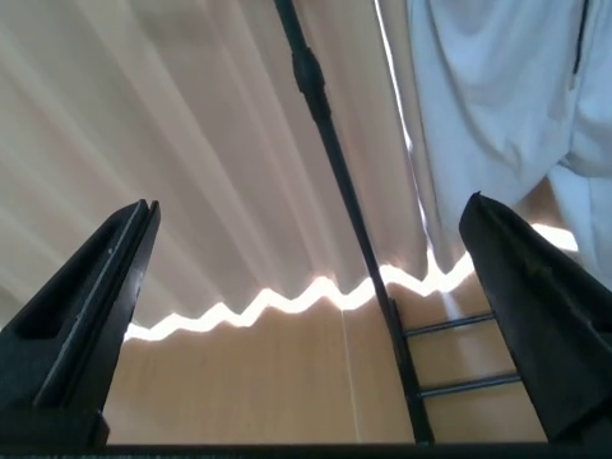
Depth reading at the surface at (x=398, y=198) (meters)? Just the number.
0.975
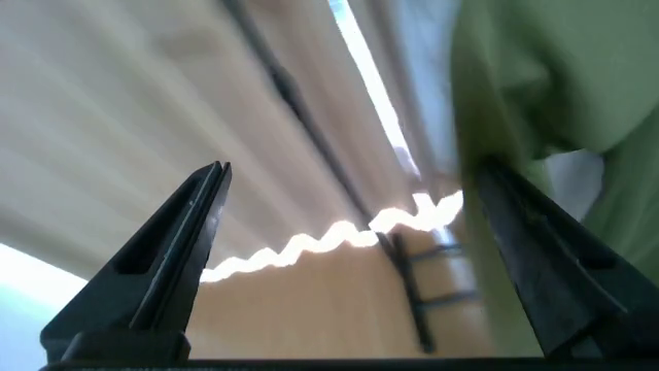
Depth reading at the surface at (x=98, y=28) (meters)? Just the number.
0.658
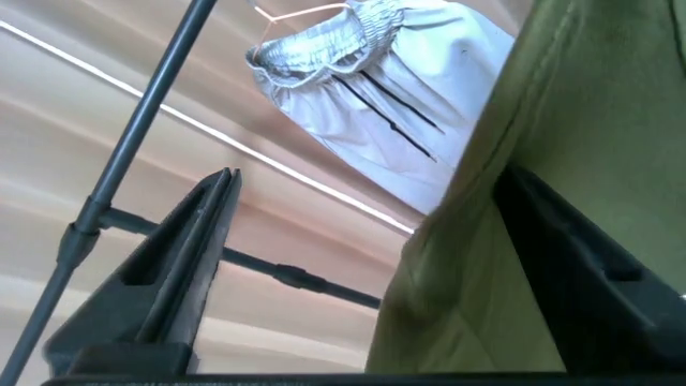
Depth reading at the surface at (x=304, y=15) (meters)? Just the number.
0.651
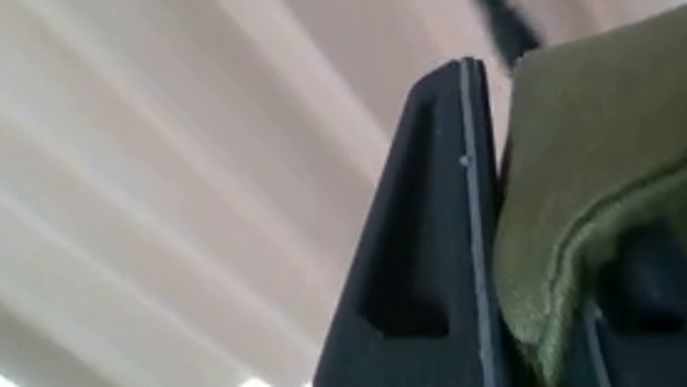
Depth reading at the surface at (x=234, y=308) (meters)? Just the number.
1.364
